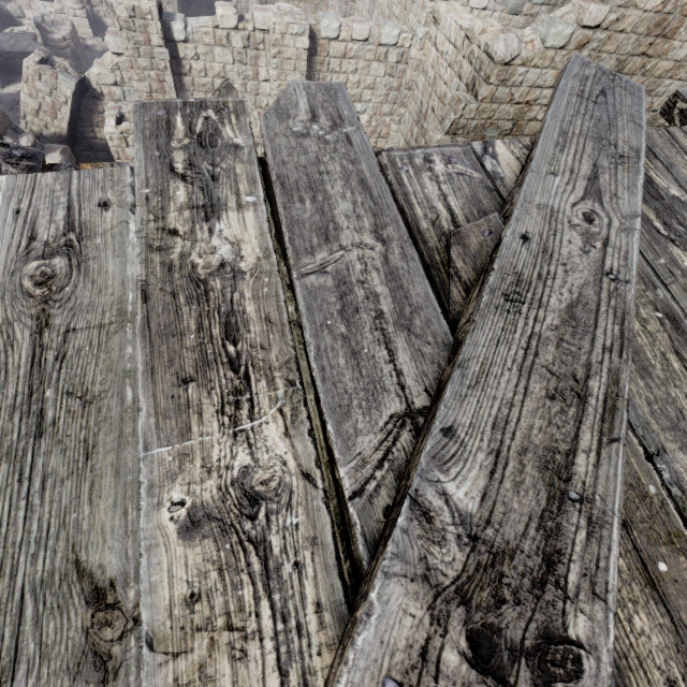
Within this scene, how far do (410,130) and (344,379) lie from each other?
1631 cm

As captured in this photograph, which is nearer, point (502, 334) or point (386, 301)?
point (502, 334)

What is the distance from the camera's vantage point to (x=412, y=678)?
739mm

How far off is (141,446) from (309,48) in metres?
15.6

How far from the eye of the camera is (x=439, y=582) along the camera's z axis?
83cm

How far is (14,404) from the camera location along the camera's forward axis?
45.1 inches

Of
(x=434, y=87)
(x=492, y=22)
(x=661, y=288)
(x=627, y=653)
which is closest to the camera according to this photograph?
(x=627, y=653)

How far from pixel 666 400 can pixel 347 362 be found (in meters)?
1.33

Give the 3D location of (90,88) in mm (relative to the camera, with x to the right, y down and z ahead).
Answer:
(-8751, -8825, 11891)

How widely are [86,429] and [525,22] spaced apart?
24.6 metres

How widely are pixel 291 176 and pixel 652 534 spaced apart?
6.64 ft

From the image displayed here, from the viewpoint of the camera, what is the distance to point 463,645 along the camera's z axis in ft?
2.55

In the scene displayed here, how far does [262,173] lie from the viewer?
1710 millimetres

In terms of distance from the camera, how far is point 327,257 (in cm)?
145

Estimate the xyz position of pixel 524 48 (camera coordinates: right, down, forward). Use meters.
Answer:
(5.03, -8.19, 9.55)

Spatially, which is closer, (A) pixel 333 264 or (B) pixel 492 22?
(A) pixel 333 264

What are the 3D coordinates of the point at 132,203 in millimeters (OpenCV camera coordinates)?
(-950, -631, 1548)

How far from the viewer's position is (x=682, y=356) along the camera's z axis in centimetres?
151

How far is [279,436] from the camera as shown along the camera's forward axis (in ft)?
3.80

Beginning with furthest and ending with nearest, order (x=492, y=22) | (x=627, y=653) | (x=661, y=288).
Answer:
1. (x=492, y=22)
2. (x=661, y=288)
3. (x=627, y=653)

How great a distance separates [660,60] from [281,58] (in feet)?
39.6

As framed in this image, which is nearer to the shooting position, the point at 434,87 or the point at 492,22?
the point at 492,22

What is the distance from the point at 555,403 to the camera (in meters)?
1.10
